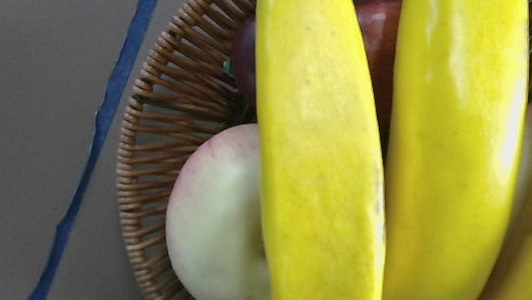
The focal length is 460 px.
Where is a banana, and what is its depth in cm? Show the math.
Position in the image: (322, 163)
Opposite edges: (261, 134), (377, 129)
Apparent span = √((377 - 261)² + (134 - 129)²) = 116 px
True span ≈ 3.2 cm
Depth = focal length × true span / apparent span = 460 × 3.2 / 116 = 12.7 cm
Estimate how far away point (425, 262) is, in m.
0.14
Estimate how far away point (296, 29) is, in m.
0.13
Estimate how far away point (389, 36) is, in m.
0.18
